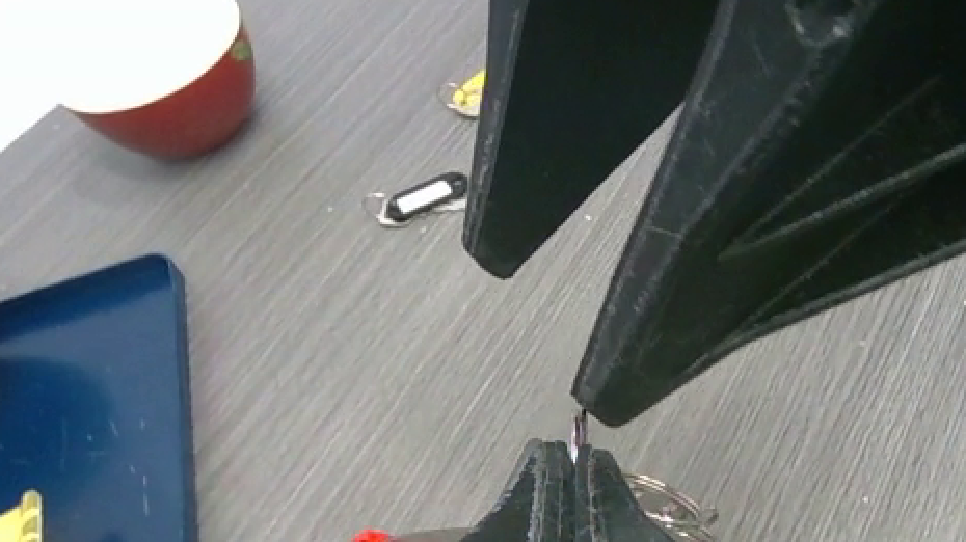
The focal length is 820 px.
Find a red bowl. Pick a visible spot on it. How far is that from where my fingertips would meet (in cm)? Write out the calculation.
Where the fingertips would meet: at (571, 463), depth ≈ 14.9 cm
Red bowl: at (161, 69), depth ≈ 50.5 cm
Ahead = object depth − fingertip depth = 50.5 − 14.9 = 35.6 cm
Right of the fingertips ≈ -26.5 cm
Down from the fingertips ≈ -20.2 cm
Straight-line distance = √(ahead² + right² + down²) = √(35.6² + (-26.5)² + (-20.2)²) = 48.8 cm
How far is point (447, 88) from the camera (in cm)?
51.0
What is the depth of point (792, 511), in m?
0.327
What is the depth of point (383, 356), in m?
0.401
